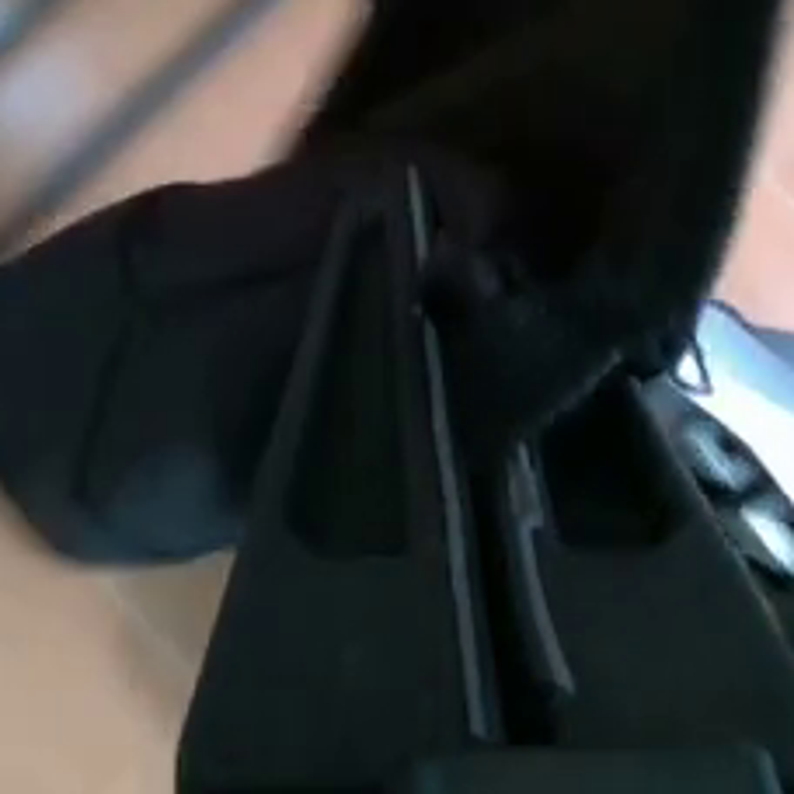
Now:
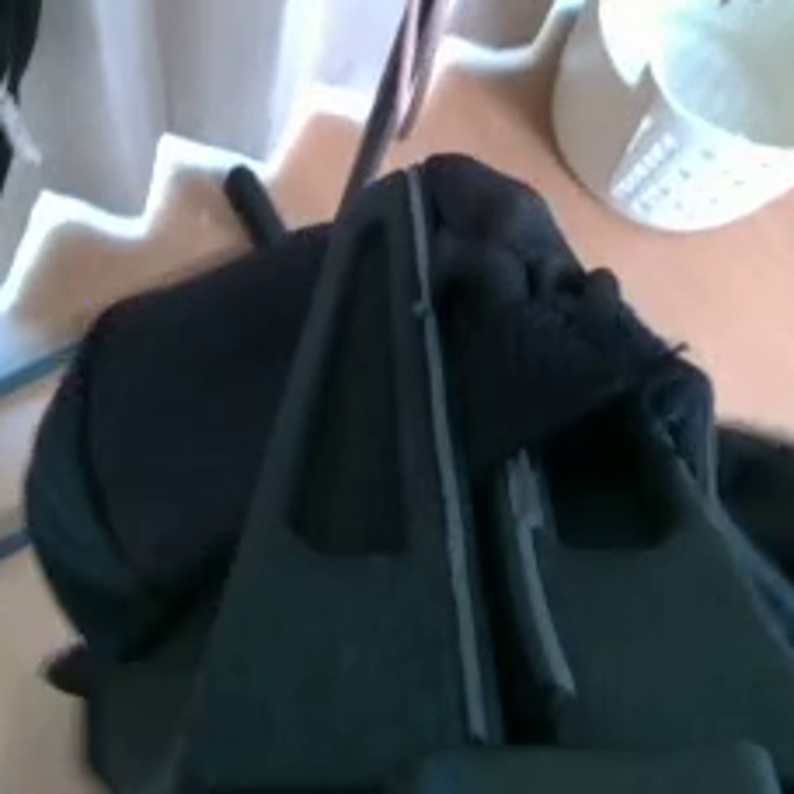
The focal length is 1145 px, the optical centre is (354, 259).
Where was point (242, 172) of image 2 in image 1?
out of view
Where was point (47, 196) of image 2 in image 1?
out of view
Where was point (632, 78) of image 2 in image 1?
out of view
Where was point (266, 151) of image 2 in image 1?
out of view
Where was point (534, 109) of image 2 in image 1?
out of view
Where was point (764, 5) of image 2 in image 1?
out of view
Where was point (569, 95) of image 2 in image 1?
out of view
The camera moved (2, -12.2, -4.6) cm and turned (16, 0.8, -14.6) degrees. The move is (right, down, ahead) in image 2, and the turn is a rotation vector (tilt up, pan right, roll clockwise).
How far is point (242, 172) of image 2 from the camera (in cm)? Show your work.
Match in image 1: out of view, so can't triangulate
Estimated depth ≈ 141.1 cm
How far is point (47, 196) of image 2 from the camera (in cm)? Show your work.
Match in image 1: out of view, so can't triangulate
Estimated depth ≈ 133.2 cm
